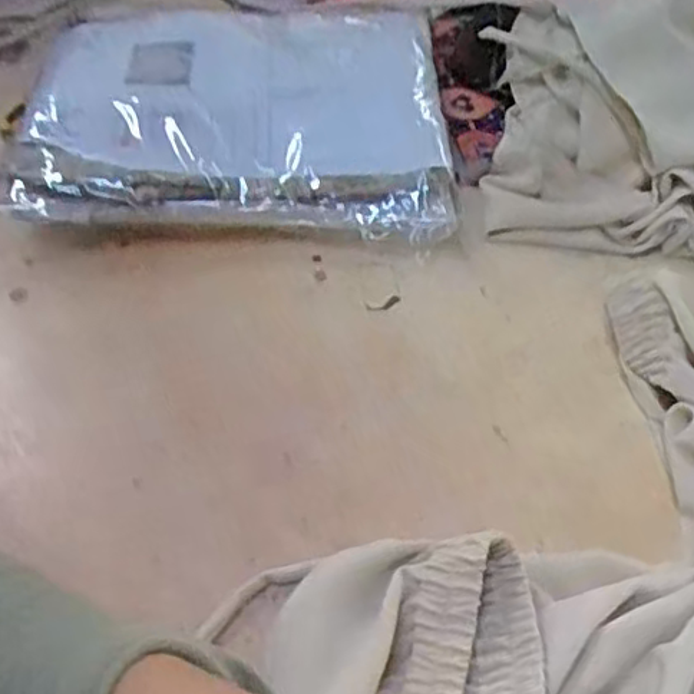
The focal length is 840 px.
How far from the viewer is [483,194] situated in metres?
0.59

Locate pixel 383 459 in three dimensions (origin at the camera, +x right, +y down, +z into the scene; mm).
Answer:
(21, 64, 471)

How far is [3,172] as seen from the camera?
0.56 meters

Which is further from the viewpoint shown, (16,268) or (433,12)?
(433,12)

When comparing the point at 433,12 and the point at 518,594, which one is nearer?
the point at 518,594

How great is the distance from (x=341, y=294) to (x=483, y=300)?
0.09 m

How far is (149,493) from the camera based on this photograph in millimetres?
435

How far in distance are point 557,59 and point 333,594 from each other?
40.7cm

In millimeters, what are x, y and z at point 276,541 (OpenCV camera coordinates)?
(-36, 99, 425)

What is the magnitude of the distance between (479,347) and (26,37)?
48.7 centimetres

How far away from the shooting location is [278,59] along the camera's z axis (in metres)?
0.62

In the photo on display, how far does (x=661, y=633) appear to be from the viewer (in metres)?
0.36

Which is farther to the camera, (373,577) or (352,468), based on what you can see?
(352,468)

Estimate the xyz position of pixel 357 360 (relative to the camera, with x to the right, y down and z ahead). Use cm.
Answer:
(0.7, 0.9, 51.7)

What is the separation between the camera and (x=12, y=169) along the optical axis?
56.6 cm

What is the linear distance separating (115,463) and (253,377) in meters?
0.10

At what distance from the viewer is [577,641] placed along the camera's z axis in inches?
14.19

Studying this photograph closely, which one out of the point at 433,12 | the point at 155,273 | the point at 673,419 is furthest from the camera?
the point at 433,12

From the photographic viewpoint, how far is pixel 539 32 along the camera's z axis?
1.983 feet

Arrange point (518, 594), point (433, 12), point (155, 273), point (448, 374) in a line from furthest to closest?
point (433, 12) > point (155, 273) > point (448, 374) > point (518, 594)

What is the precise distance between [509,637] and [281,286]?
0.28 metres

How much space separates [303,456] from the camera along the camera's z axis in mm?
470

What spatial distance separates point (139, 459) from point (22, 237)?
0.19 metres
